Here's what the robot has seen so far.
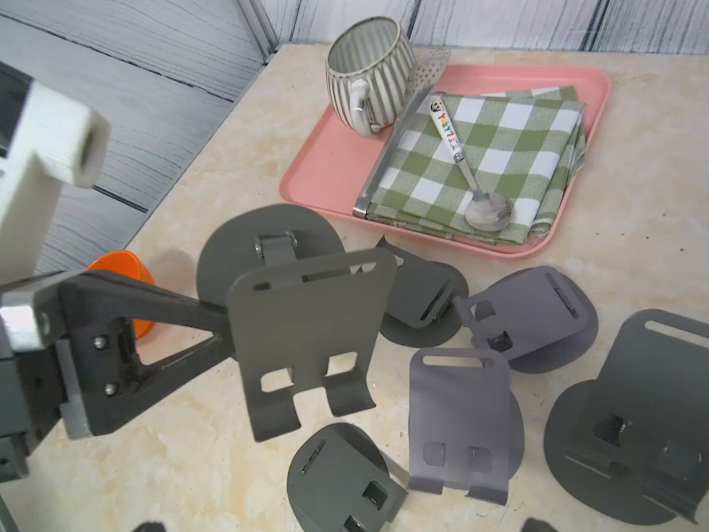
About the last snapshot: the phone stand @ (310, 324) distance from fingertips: 0.090m
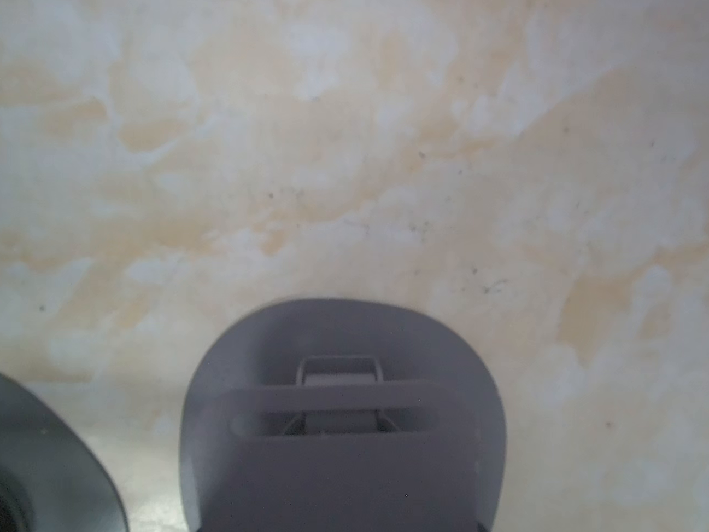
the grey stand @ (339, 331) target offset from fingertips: 0.002m left, 0.046m up, 0.016m forward
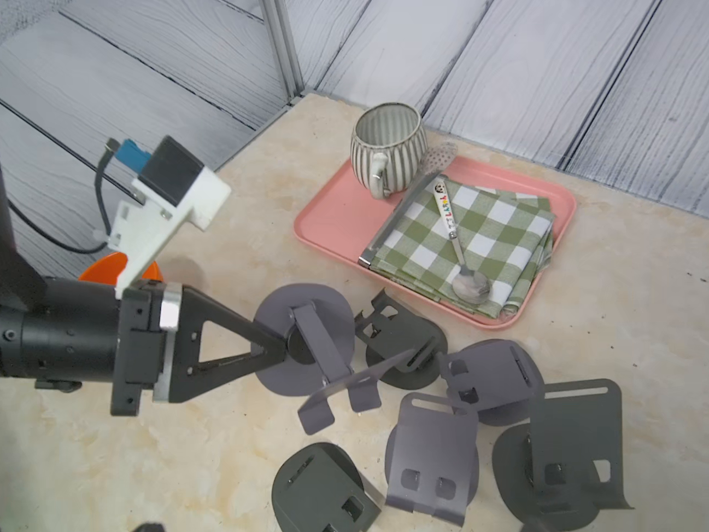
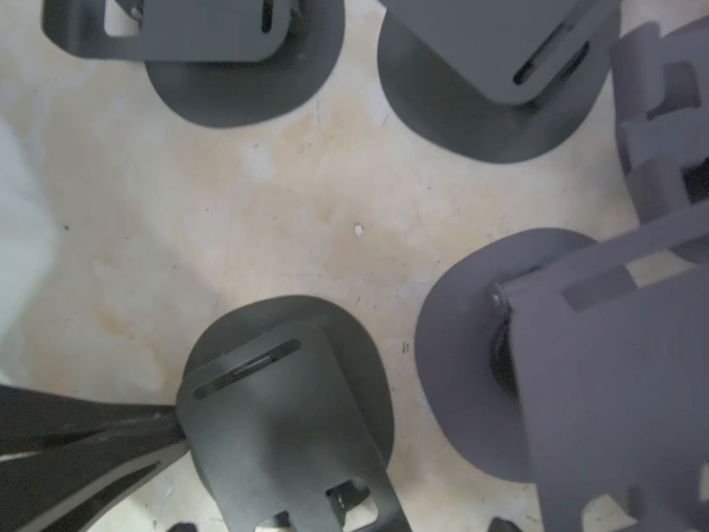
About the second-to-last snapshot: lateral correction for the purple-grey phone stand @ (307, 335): left
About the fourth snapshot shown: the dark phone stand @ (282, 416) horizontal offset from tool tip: 0.022m left
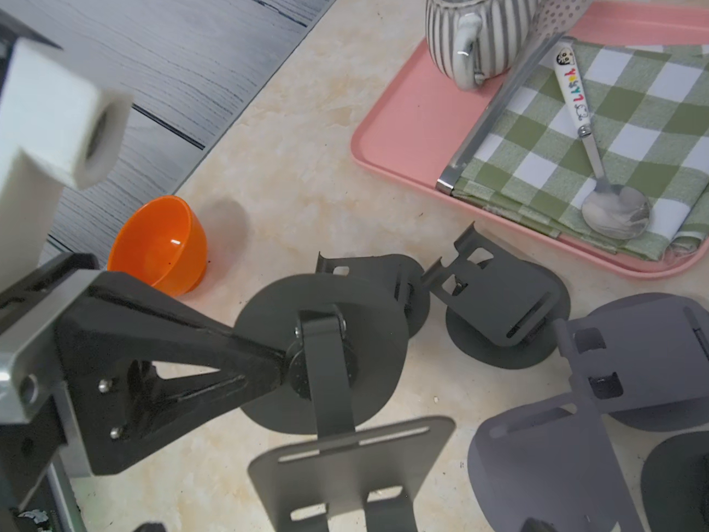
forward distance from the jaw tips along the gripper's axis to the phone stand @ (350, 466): 0.026m
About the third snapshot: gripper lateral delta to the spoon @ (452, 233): 0.122m right
